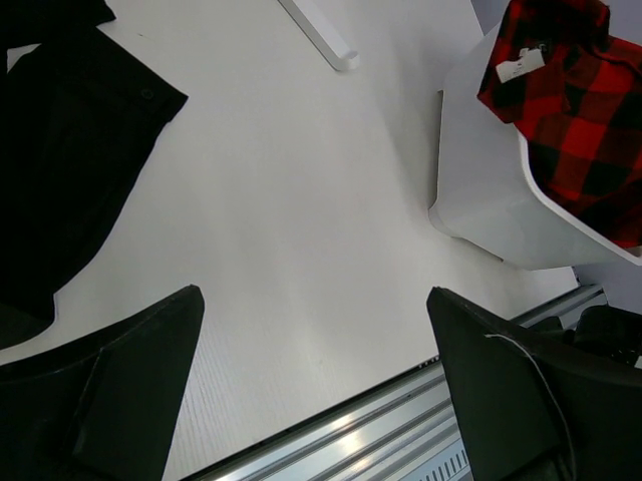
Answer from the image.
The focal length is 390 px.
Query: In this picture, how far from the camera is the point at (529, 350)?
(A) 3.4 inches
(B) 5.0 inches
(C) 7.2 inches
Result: A
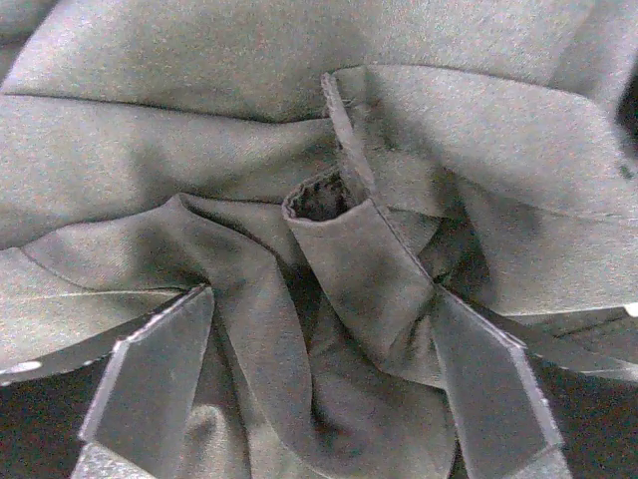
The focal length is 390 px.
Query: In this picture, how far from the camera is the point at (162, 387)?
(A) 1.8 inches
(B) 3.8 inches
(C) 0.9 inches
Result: B
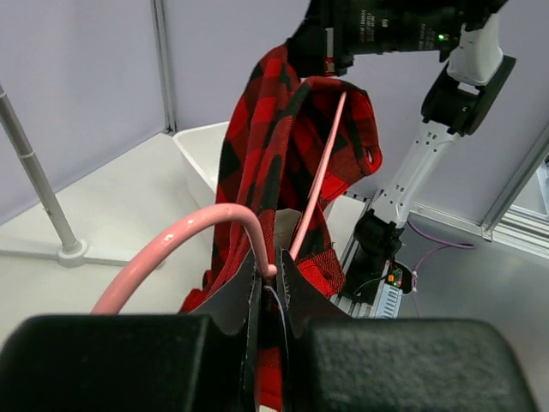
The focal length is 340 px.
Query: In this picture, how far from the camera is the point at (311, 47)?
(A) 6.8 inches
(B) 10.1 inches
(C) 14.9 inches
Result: C
